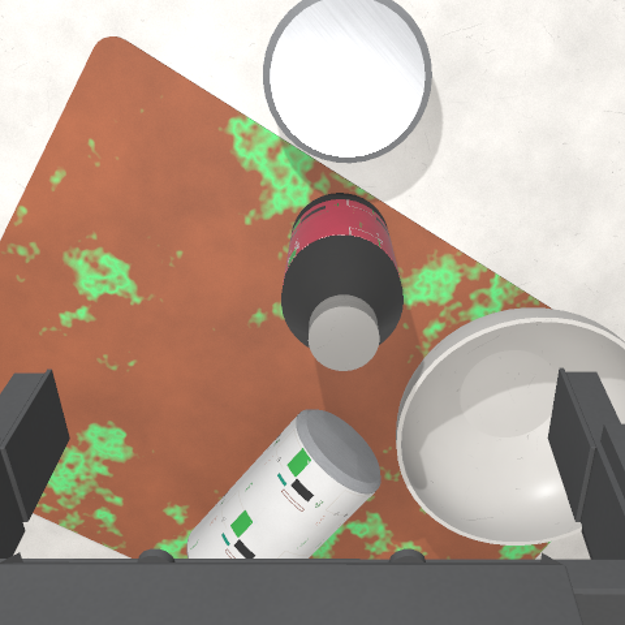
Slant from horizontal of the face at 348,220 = 90°
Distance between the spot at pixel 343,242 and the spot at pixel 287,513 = 0.179 m
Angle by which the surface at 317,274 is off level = 59°
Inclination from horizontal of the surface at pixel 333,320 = 0°
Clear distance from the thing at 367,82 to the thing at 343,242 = 0.023 m
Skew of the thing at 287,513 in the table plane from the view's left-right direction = 52°
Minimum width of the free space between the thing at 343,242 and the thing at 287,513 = 0.074 m
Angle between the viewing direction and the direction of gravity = 23°
